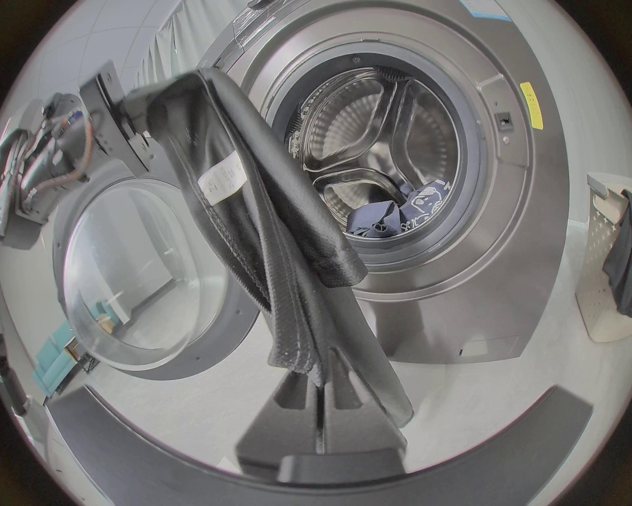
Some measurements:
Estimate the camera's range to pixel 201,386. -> It's roughly 485 millimetres from the lens.
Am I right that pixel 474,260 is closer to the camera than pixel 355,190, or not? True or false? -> True
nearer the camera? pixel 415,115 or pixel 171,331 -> Pixel 171,331, it seems.
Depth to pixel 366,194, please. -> Looks like 528 millimetres.
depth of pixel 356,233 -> The depth is 381 millimetres.
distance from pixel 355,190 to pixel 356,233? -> Somewhere around 223 millimetres.
